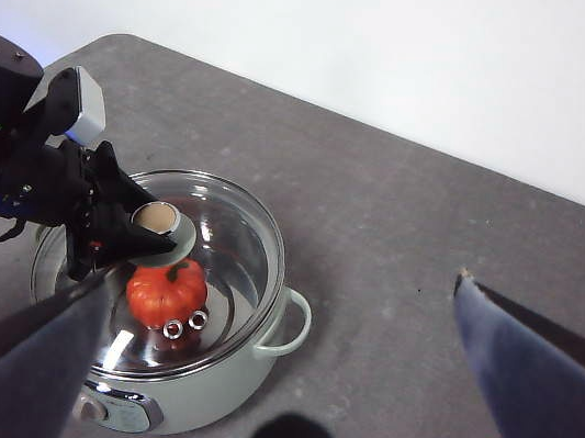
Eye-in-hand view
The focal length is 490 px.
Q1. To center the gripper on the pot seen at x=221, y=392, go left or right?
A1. Left.

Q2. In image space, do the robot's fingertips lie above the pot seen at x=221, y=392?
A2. Yes.

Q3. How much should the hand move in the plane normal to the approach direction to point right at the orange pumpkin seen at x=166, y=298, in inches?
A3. Left 4.5 in / down 8.0 in.

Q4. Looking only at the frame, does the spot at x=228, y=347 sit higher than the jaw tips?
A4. No.

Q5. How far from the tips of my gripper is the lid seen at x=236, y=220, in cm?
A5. 41.5 cm.

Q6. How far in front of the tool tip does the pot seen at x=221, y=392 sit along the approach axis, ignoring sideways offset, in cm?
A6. 23.6 cm.

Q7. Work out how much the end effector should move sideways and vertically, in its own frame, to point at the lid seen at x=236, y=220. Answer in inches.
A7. Left 2.0 in / down 6.1 in.

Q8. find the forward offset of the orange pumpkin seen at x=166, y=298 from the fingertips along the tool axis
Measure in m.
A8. 0.302 m.

